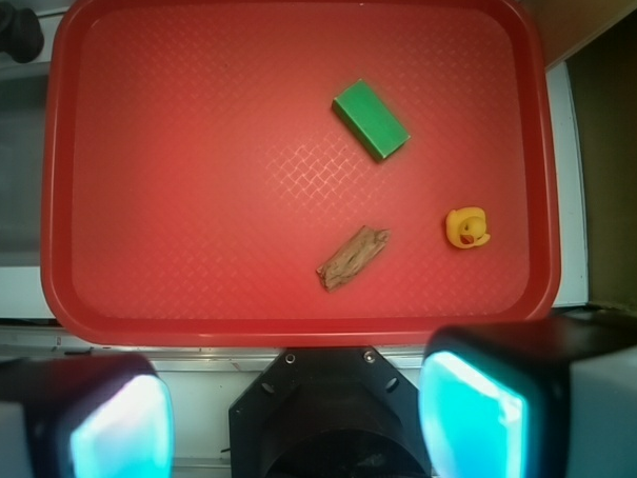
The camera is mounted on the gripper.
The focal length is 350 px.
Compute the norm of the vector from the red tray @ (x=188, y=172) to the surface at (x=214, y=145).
~0.029 m
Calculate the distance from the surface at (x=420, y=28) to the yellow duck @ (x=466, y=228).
~0.177 m
